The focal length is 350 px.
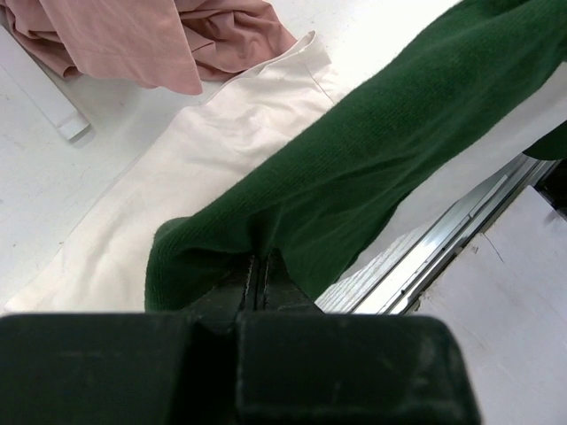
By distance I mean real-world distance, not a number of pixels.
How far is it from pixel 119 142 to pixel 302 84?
0.743 feet

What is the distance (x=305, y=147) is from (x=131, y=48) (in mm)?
199

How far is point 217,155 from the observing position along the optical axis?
1.299 ft

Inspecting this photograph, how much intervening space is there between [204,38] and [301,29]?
0.422ft

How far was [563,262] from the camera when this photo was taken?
0.407 metres

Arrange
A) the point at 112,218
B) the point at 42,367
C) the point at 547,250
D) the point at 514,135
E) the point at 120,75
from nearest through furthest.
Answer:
the point at 42,367 → the point at 514,135 → the point at 120,75 → the point at 112,218 → the point at 547,250

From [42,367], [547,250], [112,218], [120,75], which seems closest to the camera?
[42,367]

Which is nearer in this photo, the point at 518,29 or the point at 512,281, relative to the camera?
the point at 518,29

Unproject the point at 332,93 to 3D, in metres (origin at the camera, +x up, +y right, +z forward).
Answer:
(0.150, 0.068, 0.425)

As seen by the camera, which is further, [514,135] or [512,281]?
[512,281]

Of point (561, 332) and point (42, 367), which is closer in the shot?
point (42, 367)

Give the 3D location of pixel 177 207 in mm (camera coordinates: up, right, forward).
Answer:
(9, -109, 381)

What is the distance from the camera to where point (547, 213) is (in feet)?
1.362

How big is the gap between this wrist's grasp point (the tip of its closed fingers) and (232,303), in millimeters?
64

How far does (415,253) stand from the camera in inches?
15.63

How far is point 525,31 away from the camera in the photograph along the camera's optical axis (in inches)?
4.54

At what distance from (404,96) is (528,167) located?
0.426m

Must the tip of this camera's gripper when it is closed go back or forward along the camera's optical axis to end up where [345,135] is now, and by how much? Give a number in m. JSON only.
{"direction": "back", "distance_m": 0.050}

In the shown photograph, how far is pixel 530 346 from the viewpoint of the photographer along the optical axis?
1.263ft

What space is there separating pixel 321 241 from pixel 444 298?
0.911 ft

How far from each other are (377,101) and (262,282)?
64mm

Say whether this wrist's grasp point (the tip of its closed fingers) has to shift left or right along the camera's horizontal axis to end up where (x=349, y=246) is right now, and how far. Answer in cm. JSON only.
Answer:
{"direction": "right", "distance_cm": 4.9}

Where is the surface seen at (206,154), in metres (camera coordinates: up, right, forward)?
(0.070, -0.079, 0.395)

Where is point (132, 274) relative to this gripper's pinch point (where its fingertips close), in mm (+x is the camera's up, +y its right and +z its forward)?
(-45, -146, 214)

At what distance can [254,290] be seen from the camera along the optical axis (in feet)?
0.321

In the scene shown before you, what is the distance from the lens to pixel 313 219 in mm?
152

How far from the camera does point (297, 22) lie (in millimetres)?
441
